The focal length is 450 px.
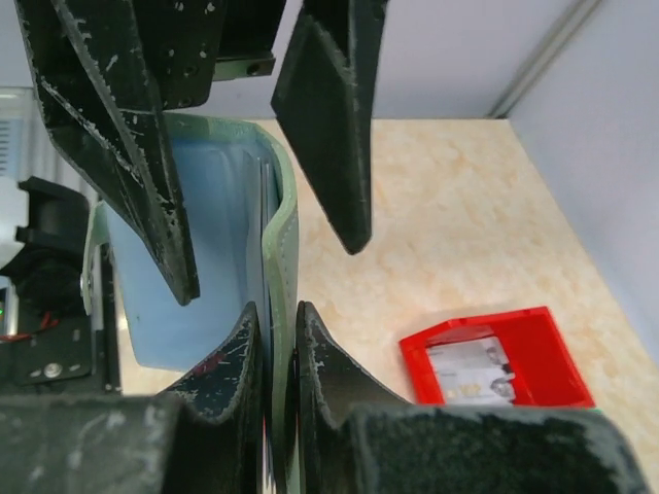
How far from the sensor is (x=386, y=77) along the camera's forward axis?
0.742 metres

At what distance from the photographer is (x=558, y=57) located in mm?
777

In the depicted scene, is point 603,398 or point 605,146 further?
point 605,146

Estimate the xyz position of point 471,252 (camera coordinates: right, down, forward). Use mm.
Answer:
(205, 8, 667)

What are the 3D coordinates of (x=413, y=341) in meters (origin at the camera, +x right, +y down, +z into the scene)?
(0.095, 0.108, 0.516)

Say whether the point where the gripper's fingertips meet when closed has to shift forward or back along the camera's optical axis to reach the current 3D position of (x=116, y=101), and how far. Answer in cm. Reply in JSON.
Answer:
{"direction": "back", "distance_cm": 4.3}

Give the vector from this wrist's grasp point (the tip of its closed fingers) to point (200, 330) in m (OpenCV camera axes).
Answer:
(-0.035, 0.011, 0.021)

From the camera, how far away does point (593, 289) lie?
70.3 cm

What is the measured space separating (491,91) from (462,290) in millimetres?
433

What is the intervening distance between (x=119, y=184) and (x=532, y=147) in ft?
2.760

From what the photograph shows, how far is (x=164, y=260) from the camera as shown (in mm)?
122

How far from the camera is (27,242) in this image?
1.086 feet

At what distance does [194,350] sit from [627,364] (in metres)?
0.679

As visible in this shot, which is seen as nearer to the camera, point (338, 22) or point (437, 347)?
point (338, 22)

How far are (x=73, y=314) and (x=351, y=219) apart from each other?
1.347ft

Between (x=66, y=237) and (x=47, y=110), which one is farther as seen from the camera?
(x=66, y=237)

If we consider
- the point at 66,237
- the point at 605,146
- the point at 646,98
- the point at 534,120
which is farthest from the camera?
the point at 534,120

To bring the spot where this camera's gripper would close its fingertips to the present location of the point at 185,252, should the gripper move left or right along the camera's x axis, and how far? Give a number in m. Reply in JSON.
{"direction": "left", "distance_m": 0.025}

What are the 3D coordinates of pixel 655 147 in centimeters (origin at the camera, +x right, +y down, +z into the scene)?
(45.5, -13.9, 65.4)

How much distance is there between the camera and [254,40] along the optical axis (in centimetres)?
17.7

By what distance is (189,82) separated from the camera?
0.159 meters

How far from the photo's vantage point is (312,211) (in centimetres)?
61.9

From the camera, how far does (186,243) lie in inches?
4.80

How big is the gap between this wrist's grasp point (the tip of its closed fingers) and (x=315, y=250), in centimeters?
44.1

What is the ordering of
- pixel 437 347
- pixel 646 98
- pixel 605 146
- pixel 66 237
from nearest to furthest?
pixel 66 237, pixel 437 347, pixel 646 98, pixel 605 146

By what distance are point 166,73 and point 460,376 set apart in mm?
483

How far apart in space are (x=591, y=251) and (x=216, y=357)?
78.6 cm
